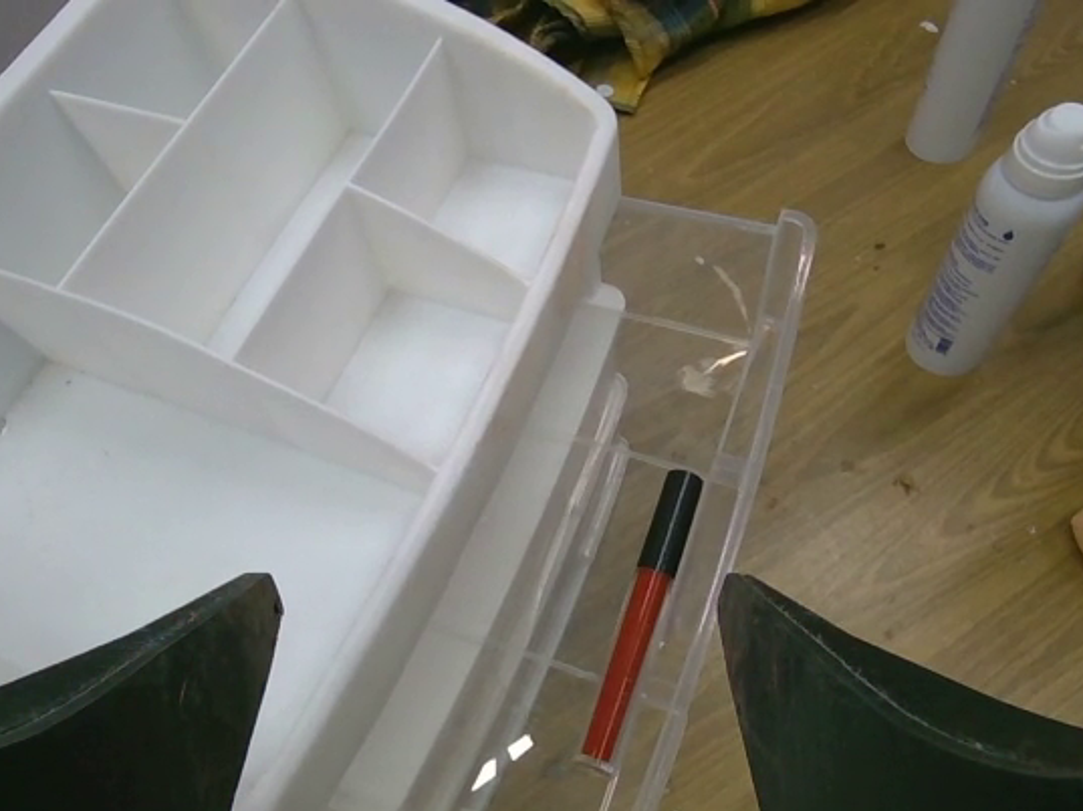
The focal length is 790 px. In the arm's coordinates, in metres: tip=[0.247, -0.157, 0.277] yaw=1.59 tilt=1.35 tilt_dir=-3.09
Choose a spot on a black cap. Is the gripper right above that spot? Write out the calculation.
Black cap: at (674, 513)
Going straight down, the gripper lands at: (581, 779)
Gap right in the picture ≈ 0.042 m
Gap up in the picture ≈ 0.063 m
Picture right, in the arm's axes = (cos(yaw), sin(yaw)) = (cos(1.59), sin(1.59)) = (-0.019, 1.000)
Picture up, in the arm's axes = (-sin(yaw), cos(yaw)) = (-1.000, -0.019)
Move = gap right × picture right + gap up × picture up = 0.042 × (-0.019, 1.000) + 0.063 × (-1.000, -0.019) = (-0.064, 0.041) m
Target = tip + move = (0.247, -0.157) + (-0.064, 0.041) = (0.183, -0.116) m
Distance to move = √((-0.064)² + 0.041²) = 0.076 m
Lined up (within 0.02 m)? 0.076 ≥ 0.02, so no
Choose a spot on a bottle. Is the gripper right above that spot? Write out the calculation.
Bottle: at (1033, 192)
Going straight down, the gripper lands at: (581, 779)
Gap right in the picture ≈ 0.206 m
Gap up in the picture ≈ 0.213 m
Picture right, in the arm's axes = (cos(yaw), sin(yaw)) = (cos(1.59), sin(1.59)) = (-0.019, 1.000)
Picture up, in the arm's axes = (-sin(yaw), cos(yaw)) = (-1.000, -0.019)
Move = gap right × picture right + gap up × picture up = 0.206 × (-0.019, 1.000) + 0.213 × (-1.000, -0.019) = (-0.217, 0.202) m
Target = tip + move = (0.247, -0.157) + (-0.217, 0.202) = (0.030, 0.045) m
Distance to move = √((-0.217)² + 0.202²) = 0.296 m
Lined up (within 0.02 m)? 0.296 ≥ 0.02, so no
